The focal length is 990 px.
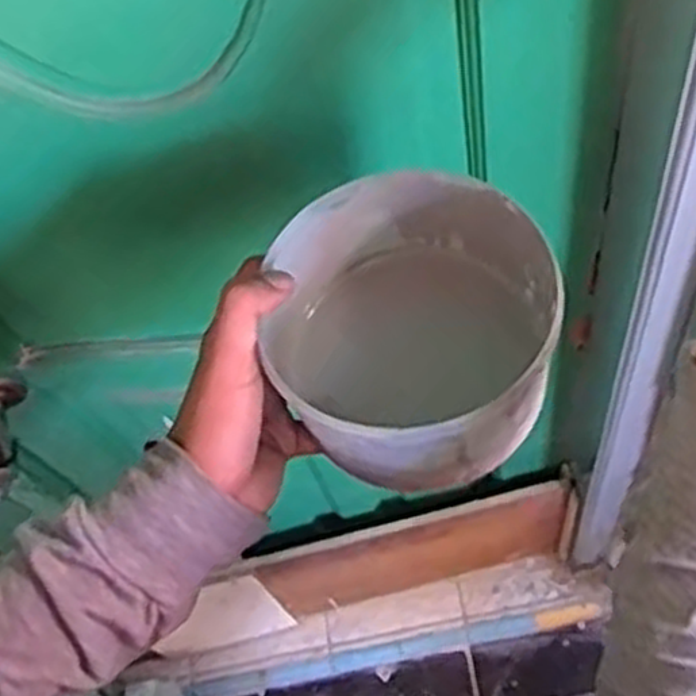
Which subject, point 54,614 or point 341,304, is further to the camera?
point 341,304

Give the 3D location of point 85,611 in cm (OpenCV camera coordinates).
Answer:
(-10.9, 11.0, 44.5)

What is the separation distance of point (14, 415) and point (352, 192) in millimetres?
417

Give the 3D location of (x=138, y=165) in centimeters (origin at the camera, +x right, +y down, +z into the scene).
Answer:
(-12.1, -10.7, 58.3)

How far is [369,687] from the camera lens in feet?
4.65

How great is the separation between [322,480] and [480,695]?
16.67 inches

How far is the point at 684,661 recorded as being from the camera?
1.122 feet

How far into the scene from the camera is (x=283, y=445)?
0.52m

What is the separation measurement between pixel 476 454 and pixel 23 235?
326 mm

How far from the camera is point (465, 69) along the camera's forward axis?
0.55 m

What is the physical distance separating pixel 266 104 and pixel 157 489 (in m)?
0.22

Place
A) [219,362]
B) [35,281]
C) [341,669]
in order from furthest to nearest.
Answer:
[341,669], [35,281], [219,362]

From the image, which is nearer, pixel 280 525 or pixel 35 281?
pixel 35 281

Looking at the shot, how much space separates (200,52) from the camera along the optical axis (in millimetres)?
504

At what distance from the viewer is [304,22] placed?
19.53 inches

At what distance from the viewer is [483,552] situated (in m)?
1.34

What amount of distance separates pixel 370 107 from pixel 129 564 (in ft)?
0.92

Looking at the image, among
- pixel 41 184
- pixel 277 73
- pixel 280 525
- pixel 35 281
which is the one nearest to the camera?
pixel 277 73

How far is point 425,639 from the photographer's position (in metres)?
1.44

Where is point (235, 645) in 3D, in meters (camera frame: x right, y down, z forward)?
(-0.150, 0.406, 1.437)

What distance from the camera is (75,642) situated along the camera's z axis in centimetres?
45.4

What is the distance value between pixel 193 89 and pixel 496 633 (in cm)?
108.0

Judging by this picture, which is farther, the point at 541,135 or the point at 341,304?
the point at 541,135
